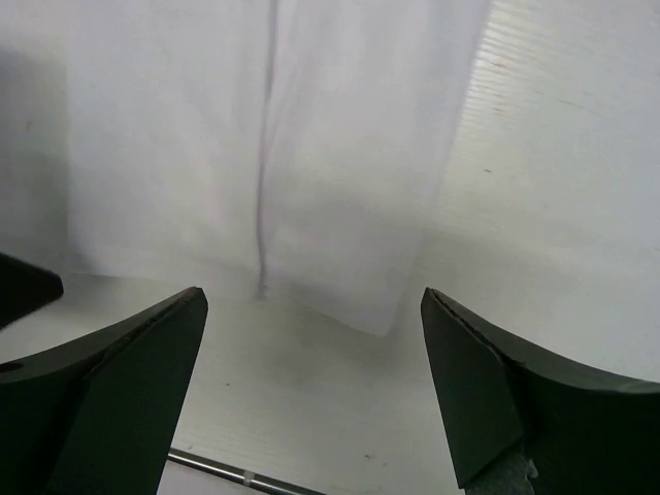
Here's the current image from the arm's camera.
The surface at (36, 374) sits 0.07 m from the camera.
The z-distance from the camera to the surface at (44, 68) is 0.22 m.
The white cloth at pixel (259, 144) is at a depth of 0.22 m.
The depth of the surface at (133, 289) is 0.26 m.
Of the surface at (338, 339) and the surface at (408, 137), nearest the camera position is the surface at (408, 137).
